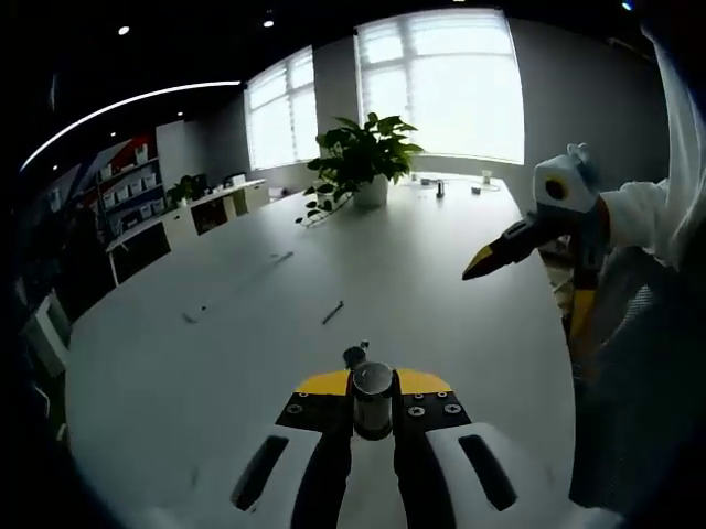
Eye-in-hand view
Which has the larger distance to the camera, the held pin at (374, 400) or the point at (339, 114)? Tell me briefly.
The point at (339, 114) sits farther back.
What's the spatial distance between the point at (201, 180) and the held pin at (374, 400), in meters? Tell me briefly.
Best guess: 3.93 m.
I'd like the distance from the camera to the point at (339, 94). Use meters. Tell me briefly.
Looks like 2.19 m.
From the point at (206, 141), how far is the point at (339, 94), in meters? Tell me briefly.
That's roughly 3.57 m.
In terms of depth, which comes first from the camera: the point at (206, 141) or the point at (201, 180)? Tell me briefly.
Should be the point at (201, 180).
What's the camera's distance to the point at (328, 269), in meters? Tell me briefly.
0.46 m or so.
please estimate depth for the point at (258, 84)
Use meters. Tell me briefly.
It's about 2.69 m away.
